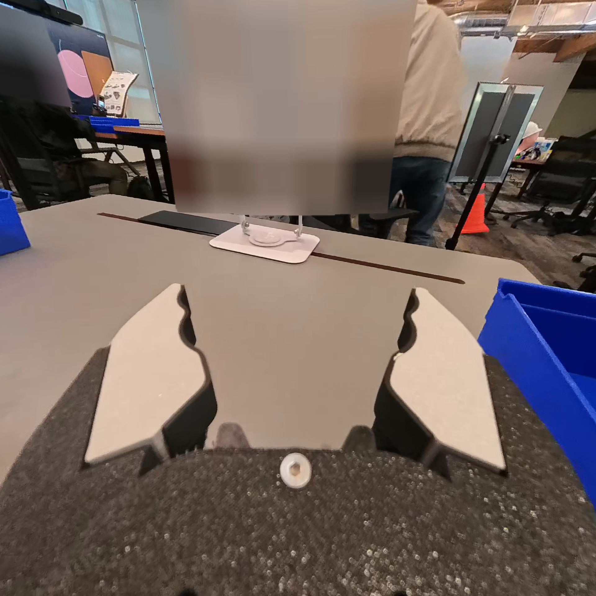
[request] Guess how far the spot at (258, 300) is from the lens. [cm] Roughly is fine. Return JSON.
[reply] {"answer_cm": 40}
[request] what's the real distance the spot at (461, 421) to the spot at (136, 410)
[cm] Roughly is fine. Return JSON.
[reply] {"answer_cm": 8}
[request] Is it the spot at (466, 120) or the spot at (112, 417) that's closer to the camera? Return JSON.
[reply] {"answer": "spot at (112, 417)"}
[request] Need the farther of the spot at (281, 293) and the spot at (136, 410) from the camera. Return JSON.
[reply] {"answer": "spot at (281, 293)"}
[request] What is the true 3D distance from the spot at (466, 120) to the spot at (258, 300), in cm? Roughly is fine. Return JSON.
[reply] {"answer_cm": 105}
[request] I want to know how far the spot at (461, 421) is from the camera. [cm] Roughly is fine. Return JSON.
[reply] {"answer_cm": 6}
